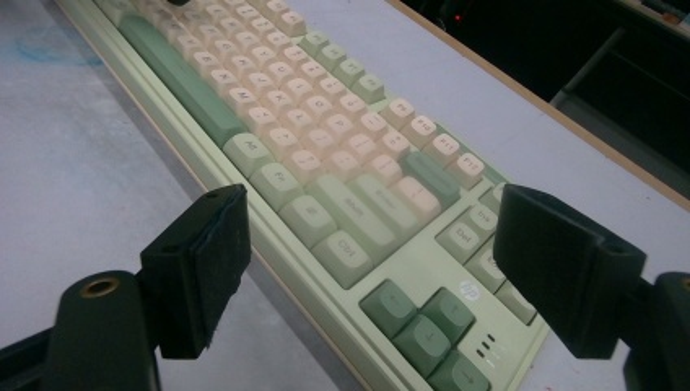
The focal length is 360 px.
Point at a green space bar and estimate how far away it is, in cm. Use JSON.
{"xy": [207, 108], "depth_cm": 18.3}
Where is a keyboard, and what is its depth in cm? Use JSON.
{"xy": [375, 191], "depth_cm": 17.9}
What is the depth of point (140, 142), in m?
0.19
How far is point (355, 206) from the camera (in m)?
0.17
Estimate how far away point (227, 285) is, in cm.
8.3
